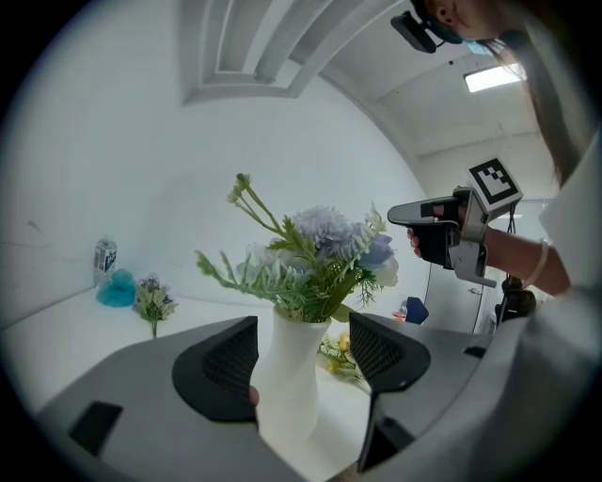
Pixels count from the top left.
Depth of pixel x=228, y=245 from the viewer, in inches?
21.5 in
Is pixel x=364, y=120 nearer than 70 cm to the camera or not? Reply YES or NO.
NO
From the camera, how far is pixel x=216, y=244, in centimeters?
52.3 cm
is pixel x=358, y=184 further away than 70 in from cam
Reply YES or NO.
NO
